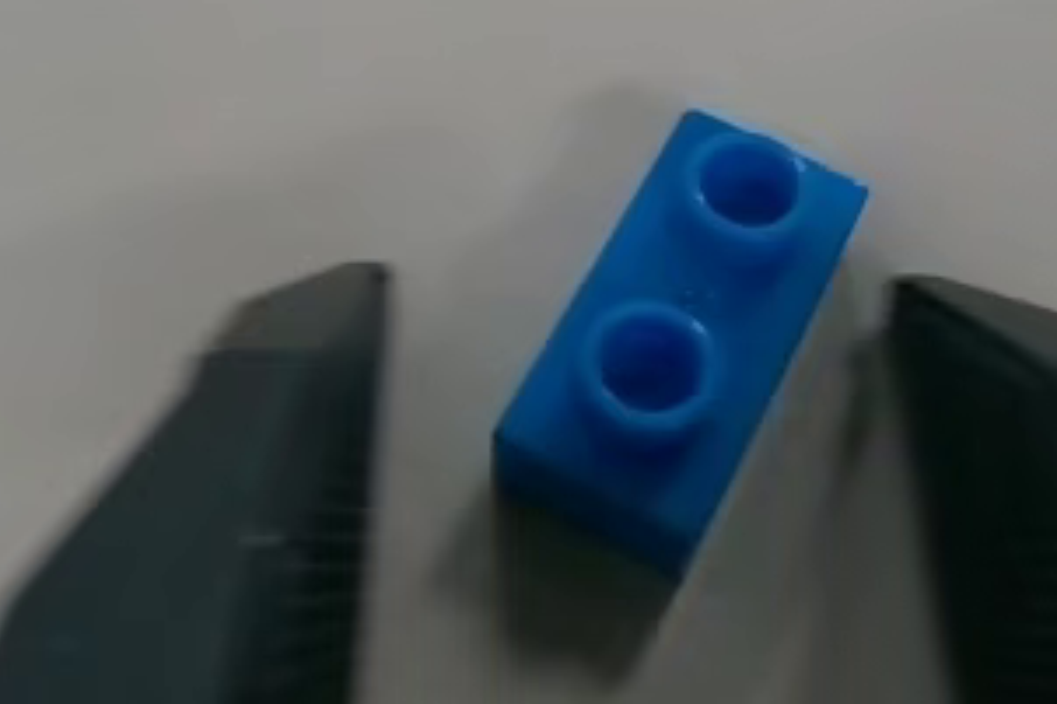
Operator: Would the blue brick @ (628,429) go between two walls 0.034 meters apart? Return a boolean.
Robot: True
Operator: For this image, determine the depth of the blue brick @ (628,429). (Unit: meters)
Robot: 0.088 meters
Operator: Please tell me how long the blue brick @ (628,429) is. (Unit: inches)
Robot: 1.2 inches
